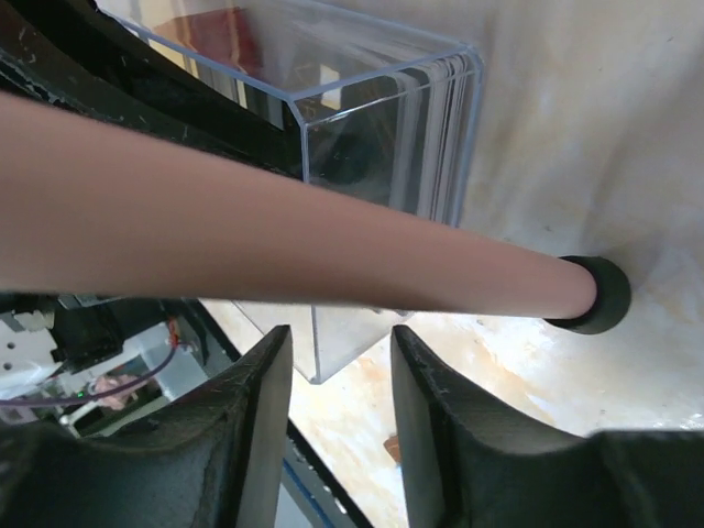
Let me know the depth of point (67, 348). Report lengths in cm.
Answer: ~47.5 cm
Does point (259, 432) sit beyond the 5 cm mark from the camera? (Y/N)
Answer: Y
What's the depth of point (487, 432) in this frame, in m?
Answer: ~0.071 m
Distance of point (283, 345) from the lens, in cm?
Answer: ~12.3 cm
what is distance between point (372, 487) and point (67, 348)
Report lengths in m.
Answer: ~0.340 m
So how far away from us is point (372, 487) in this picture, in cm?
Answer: ~33.4 cm
